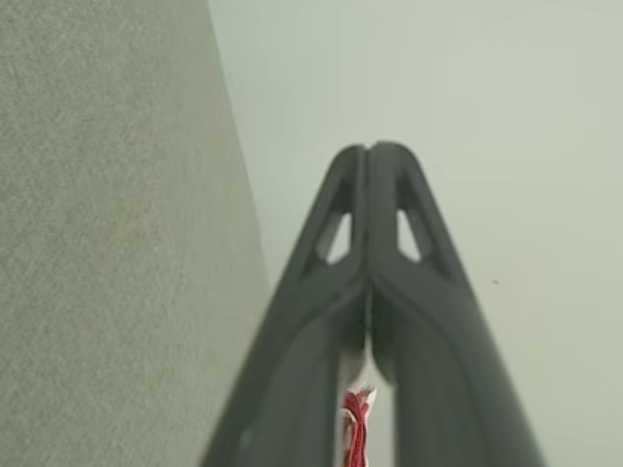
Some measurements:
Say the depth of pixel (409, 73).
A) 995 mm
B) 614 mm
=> B) 614 mm
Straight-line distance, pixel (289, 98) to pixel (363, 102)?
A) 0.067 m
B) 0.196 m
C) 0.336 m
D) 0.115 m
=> A) 0.067 m
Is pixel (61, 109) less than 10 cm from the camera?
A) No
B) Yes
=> A) No
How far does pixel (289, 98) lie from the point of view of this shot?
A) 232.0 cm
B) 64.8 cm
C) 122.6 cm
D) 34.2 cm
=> B) 64.8 cm
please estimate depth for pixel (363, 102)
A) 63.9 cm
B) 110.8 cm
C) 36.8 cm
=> A) 63.9 cm
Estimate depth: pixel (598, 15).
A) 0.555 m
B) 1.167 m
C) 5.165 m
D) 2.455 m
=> A) 0.555 m
